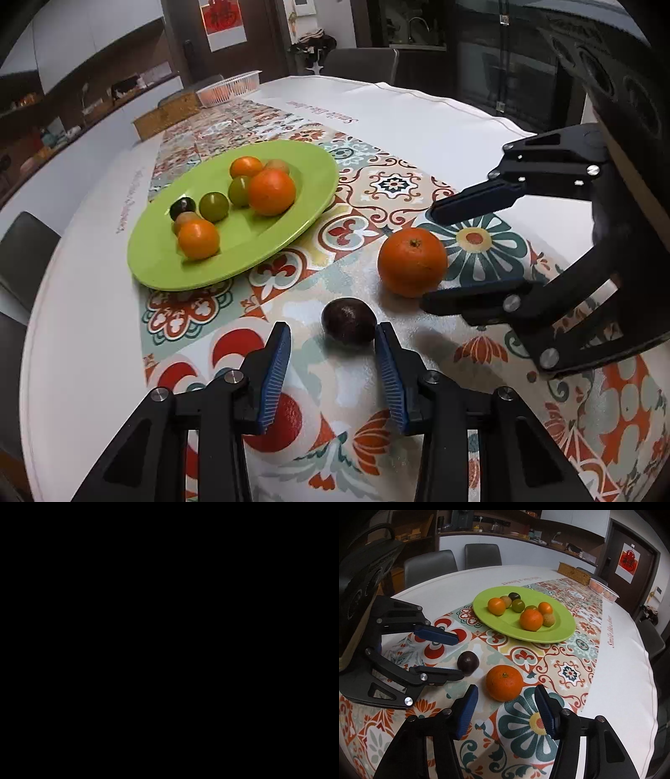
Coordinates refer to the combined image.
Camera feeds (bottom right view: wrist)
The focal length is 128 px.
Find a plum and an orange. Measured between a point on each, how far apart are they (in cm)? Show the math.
Plum: pixel (468, 663), depth ≈ 14.2 cm
Orange: pixel (504, 683), depth ≈ 11.9 cm
Offset across the image ≈ 4.5 cm
Depth offset = 14.2 - 11.9 = 2.3 cm
Distance = √(offset across the image² + depth offset²) = √(4.5² + 2.3²) = 5.1 cm
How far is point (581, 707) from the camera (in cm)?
14.0
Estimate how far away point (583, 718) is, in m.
0.071
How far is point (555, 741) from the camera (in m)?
0.109
